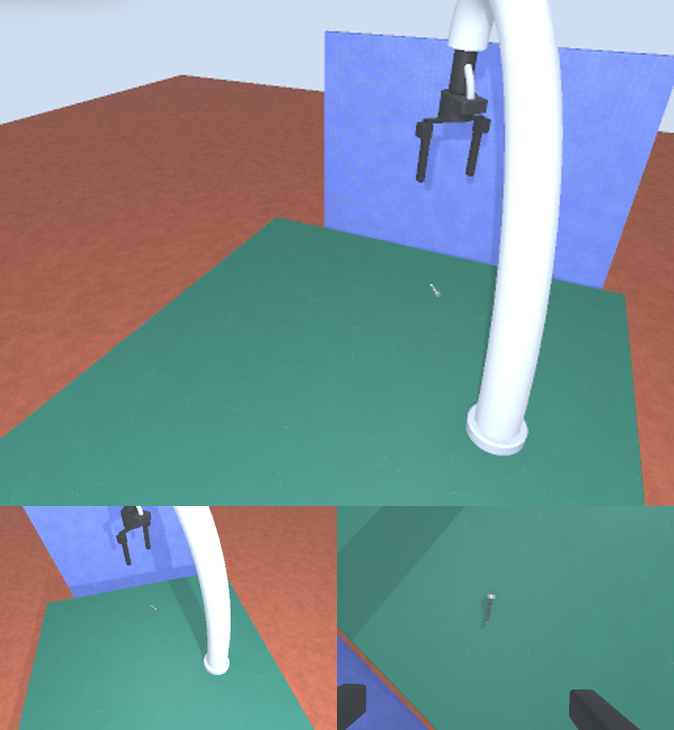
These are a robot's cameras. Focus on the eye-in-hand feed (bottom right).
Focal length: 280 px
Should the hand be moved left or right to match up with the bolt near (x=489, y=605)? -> Looks like right.
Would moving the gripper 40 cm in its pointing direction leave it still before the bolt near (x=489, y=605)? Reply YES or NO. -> NO
